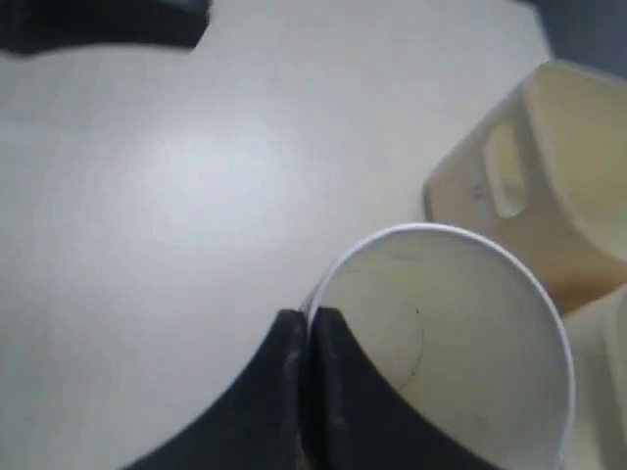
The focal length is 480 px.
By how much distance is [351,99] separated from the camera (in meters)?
0.47

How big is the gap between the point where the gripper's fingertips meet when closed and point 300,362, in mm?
28

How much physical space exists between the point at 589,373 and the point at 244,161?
0.944 ft

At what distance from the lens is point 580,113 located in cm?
46.2

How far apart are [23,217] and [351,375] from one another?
305 mm

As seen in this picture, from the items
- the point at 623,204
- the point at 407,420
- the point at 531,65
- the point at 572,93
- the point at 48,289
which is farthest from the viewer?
the point at 531,65

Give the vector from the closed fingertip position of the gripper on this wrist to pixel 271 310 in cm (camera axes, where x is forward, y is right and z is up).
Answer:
(23.6, -2.9, -3.9)

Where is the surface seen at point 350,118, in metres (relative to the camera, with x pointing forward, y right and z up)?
(0.464, 0.037, 0.092)

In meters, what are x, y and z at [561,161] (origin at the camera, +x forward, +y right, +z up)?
(0.516, 0.265, 0.057)

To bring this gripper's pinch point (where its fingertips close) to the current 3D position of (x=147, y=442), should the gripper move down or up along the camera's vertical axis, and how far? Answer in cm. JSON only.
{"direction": "down", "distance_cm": 10.5}

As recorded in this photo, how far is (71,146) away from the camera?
0.35m

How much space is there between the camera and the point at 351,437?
0.07 m

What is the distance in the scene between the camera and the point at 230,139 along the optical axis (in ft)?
1.32

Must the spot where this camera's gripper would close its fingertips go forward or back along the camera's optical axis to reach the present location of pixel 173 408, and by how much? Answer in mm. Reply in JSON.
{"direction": "forward", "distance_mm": 185}

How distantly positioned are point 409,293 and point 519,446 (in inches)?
2.10

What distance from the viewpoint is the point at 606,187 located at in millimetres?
539

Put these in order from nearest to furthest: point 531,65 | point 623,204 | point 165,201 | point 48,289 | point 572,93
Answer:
1. point 48,289
2. point 165,201
3. point 572,93
4. point 623,204
5. point 531,65

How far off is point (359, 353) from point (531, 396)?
0.223ft

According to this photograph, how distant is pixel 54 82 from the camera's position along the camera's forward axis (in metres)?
0.37

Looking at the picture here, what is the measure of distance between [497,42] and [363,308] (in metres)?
0.56

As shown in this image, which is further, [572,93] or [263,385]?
[572,93]

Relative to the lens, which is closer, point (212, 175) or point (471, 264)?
point (471, 264)

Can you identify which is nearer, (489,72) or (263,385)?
(263,385)

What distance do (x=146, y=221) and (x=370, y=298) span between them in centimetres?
23.2

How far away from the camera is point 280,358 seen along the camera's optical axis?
0.09m

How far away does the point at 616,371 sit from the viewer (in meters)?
0.29

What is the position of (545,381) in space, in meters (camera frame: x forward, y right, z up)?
(0.131, 0.063, -0.045)
